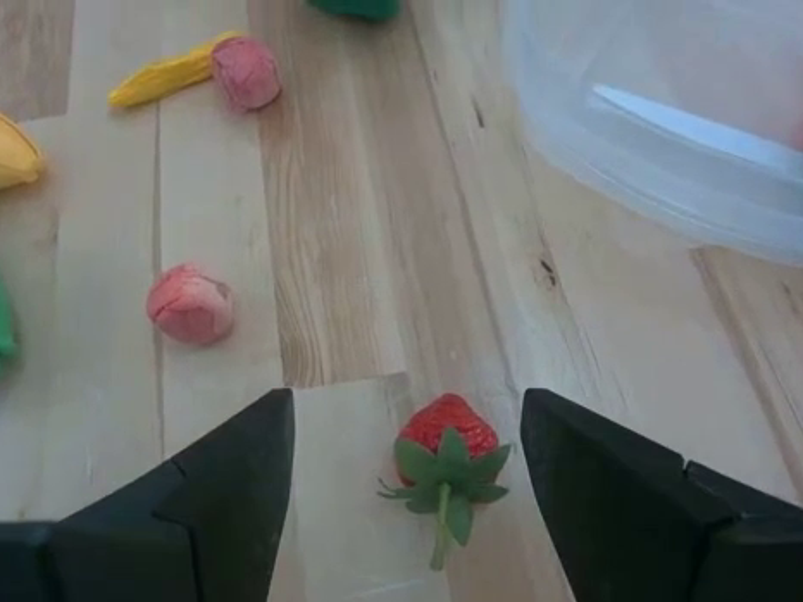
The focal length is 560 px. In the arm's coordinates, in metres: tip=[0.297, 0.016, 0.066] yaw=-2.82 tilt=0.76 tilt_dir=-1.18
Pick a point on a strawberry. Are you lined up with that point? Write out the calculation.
Strawberry: pixel (448, 451)
Spot straight below the gripper: (409, 455)
Gap right in the picture ≈ 0.012 m
Gap up in the picture ≈ 0.001 m
Picture right, in the arm's axes = (cos(yaw), sin(yaw)) = (cos(-2.82), sin(-2.82)) = (-0.949, -0.316)
Picture up, in the arm's axes = (-sin(yaw), cos(yaw)) = (0.316, -0.949)
Move = gap right · picture right + gap up · picture up = 0.012 · (-0.949, -0.316) + 0.001 · (0.316, -0.949) = (-0.011, -0.005) m
Target = tip + move = (0.297, 0.016) + (-0.011, -0.005) = (0.286, 0.011) m
Distance to move = √((-0.011)² + (-0.005)²) = 0.012 m
Lined up (within 0.02 m)? 0.012 < 0.02, so yes
